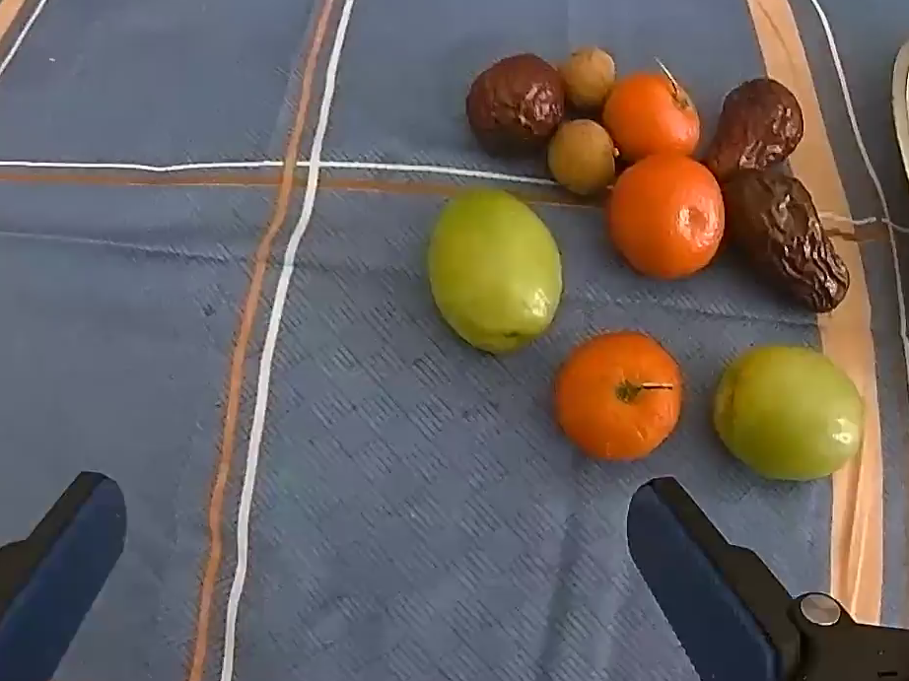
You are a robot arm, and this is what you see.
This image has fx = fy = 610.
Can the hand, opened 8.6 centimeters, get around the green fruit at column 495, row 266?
Yep

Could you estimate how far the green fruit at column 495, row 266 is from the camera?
15.9 centimeters

